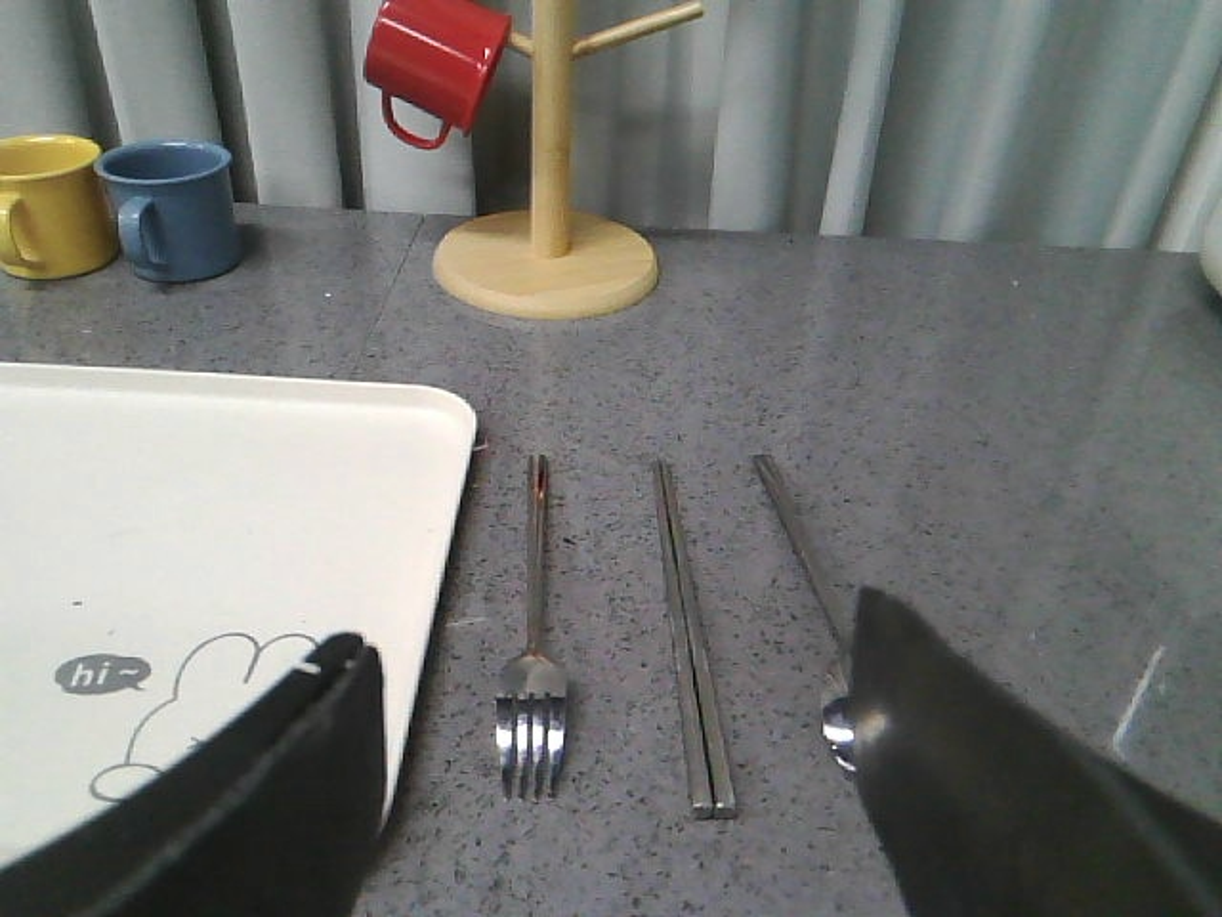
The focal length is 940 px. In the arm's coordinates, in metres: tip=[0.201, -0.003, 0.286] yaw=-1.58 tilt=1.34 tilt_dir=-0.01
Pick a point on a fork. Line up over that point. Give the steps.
Fork: pixel (531, 679)
Going straight down, the gripper lands: below the picture
Error right in the picture ≈ -0.030 m
Error up in the picture ≈ 0.153 m
Picture right, in the arm's axes = (cos(yaw), sin(yaw)) = (cos(-1.58), sin(-1.58)) = (-0.009, -1.000)
Picture up, in the arm's axes = (-sin(yaw), cos(yaw)) = (1.000, -0.009)
Move = error right · picture right + error up · picture up = -0.030 · (-0.009, -1.000) + 0.153 · (1.000, -0.009) = (0.153, 0.029) m
Target = tip + move = (0.201, -0.003) + (0.153, 0.029) = (0.354, 0.026) m
Length of the move = √(0.153² + 0.029²) = 0.156 m
Lined up before the move (within 0.02 m)? 0.156 ≥ 0.02, so no
